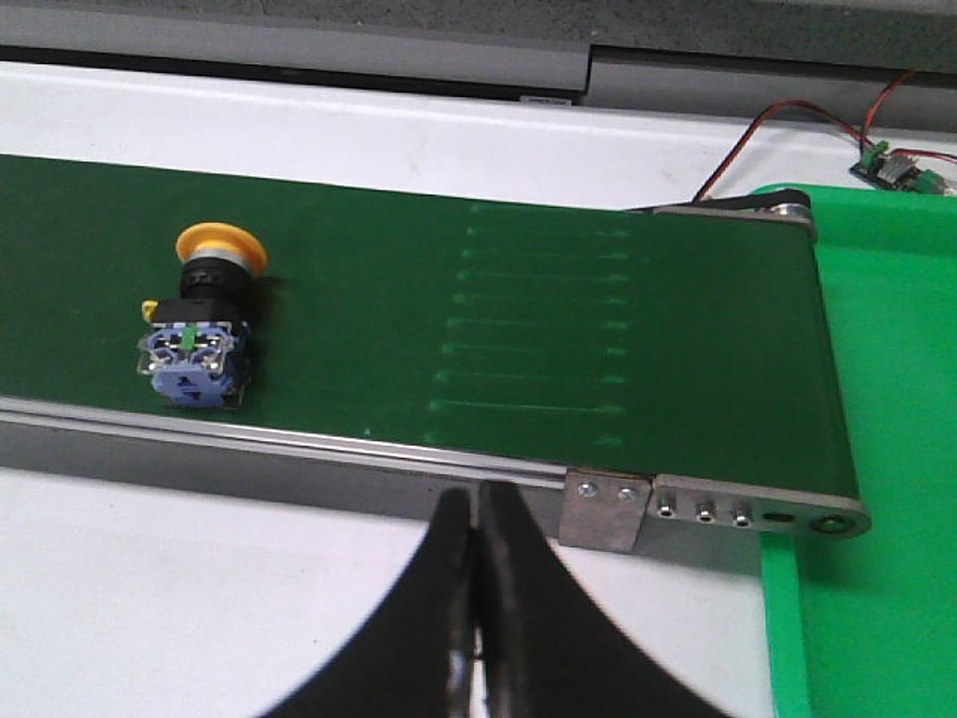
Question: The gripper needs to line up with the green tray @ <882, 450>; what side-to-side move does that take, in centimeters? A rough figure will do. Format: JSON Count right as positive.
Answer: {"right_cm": 19}

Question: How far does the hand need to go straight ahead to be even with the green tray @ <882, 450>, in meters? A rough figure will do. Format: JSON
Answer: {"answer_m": 0.22}

